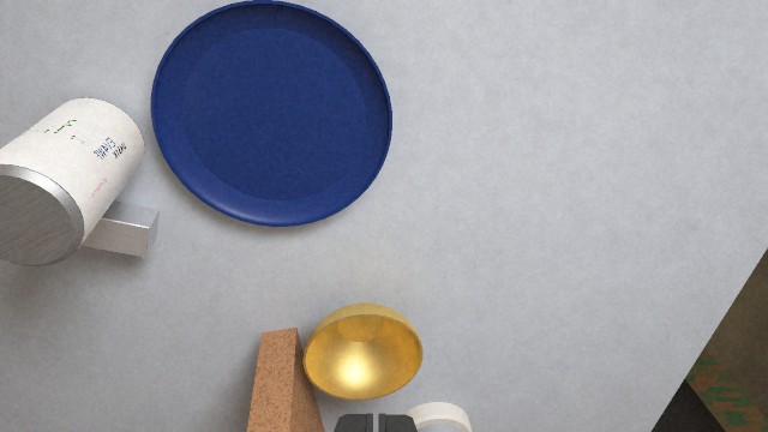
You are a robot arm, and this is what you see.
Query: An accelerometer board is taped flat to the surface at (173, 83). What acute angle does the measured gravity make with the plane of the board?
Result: 67 degrees
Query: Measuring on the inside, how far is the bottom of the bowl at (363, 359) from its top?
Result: 4.5 cm
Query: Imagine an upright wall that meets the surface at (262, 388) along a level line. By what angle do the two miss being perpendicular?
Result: 90 degrees
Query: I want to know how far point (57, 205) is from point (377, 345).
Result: 32.1 cm
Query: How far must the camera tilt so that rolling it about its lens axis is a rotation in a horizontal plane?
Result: 31 degrees
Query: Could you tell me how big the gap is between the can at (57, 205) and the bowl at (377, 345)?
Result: 19.3 cm
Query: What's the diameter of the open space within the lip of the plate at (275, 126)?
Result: 17.2 cm
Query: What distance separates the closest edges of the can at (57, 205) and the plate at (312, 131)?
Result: 1.3 cm
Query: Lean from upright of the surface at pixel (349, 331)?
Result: 89 degrees
